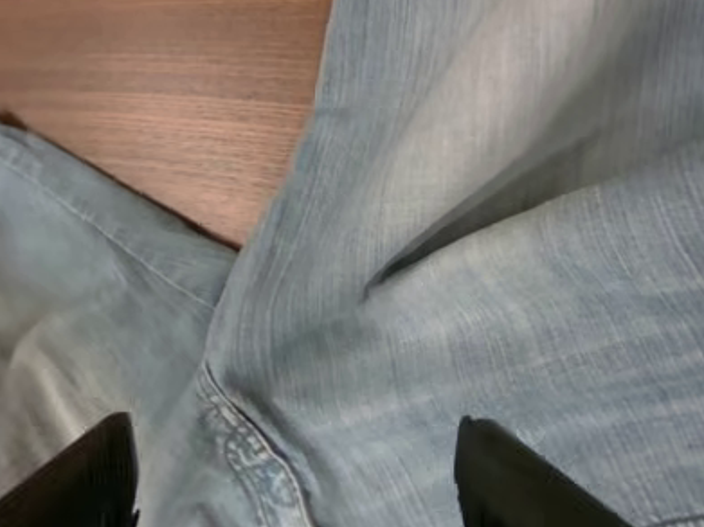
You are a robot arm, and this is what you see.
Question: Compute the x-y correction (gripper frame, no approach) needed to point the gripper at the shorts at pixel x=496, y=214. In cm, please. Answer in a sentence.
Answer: To center the shorts at pixel x=496, y=214 on the tool axis, the gripper moves 8.1 centimeters right and 3.0 centimeters down.

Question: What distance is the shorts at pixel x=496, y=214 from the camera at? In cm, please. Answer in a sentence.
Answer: The shorts at pixel x=496, y=214 lie at roughly 25.9 centimeters from the camera.

